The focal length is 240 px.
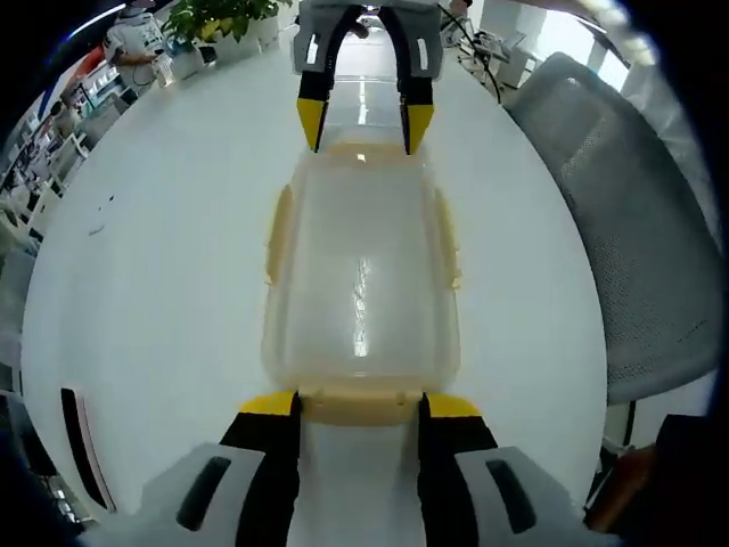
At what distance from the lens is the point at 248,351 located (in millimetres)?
132

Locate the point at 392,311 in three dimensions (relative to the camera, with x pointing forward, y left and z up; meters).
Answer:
(0.138, -0.018, -0.017)

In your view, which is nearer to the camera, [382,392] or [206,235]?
[382,392]

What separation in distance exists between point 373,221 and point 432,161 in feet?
0.306

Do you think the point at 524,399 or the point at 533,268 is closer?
the point at 524,399

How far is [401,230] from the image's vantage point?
160mm

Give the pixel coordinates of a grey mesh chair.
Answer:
[638,228]

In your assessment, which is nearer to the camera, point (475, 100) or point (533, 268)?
point (533, 268)

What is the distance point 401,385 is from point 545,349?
0.372 feet

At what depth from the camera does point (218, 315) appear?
140 mm

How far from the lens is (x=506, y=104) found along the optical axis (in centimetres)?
26.0

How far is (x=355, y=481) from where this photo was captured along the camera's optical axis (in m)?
0.105

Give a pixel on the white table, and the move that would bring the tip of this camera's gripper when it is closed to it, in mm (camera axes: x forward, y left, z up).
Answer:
(160, 262), offset (30, 172, 67)

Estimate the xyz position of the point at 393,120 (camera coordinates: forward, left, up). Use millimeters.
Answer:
(217, -35, 175)

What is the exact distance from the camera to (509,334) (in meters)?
0.137

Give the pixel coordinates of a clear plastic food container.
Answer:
(360, 284)

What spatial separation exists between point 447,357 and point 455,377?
0.014 meters

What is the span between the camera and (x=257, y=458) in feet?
0.169

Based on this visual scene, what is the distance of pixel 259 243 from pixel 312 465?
150mm

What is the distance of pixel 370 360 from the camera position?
4.91 inches
